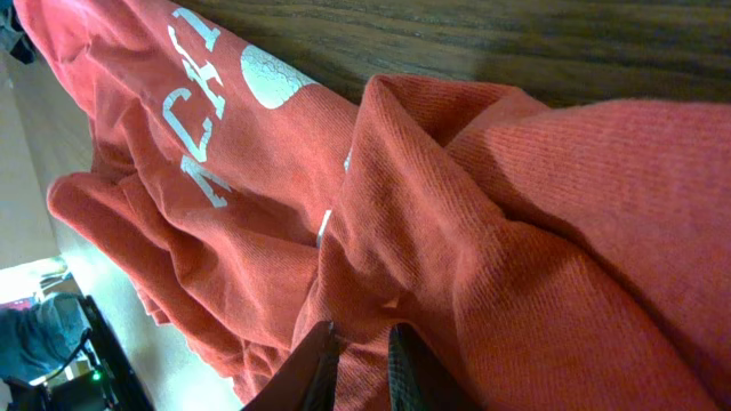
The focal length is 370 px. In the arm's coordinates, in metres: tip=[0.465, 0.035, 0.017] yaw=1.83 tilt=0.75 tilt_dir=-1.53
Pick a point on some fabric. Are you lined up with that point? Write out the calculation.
Fabric: at (519, 220)
Where the gripper would land if lowered vertically: (370, 334)
Gap right in the picture ≈ 0.030 m
Gap up in the picture ≈ 0.036 m
Picture right, in the arm's axes = (cos(yaw), sin(yaw)) = (cos(1.83), sin(1.83)) = (-0.256, 0.967)
Picture up, in the arm's axes = (-sin(yaw), cos(yaw)) = (-0.967, -0.256)
Move = gap right × picture right + gap up × picture up = 0.030 × (-0.256, 0.967) + 0.036 × (-0.967, -0.256) = (-0.042, 0.020) m
Goal = tip + move = (0.465, 0.035) + (-0.042, 0.020) = (0.423, 0.055) m
Length of the move = √((-0.042)² + 0.020²) = 0.047 m
Lined up (within 0.02 m)? 0.047 ≥ 0.02, so no
